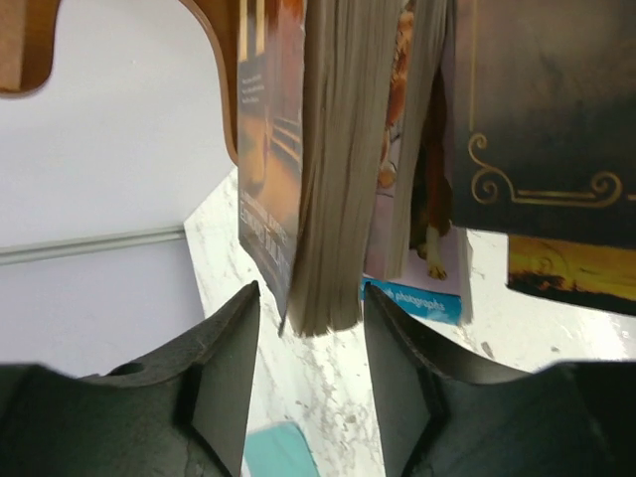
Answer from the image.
What's the z-distance of point (136,129) from the camera? The camera is 46cm from point (136,129).
For this photo, is point (35,278) or the dog paperback near (427,199) closer to the camera? The dog paperback near (427,199), I think.
Please identify which of point (586,388) and the brown-covered book near (333,149) is nearest the camera. I'd say point (586,388).
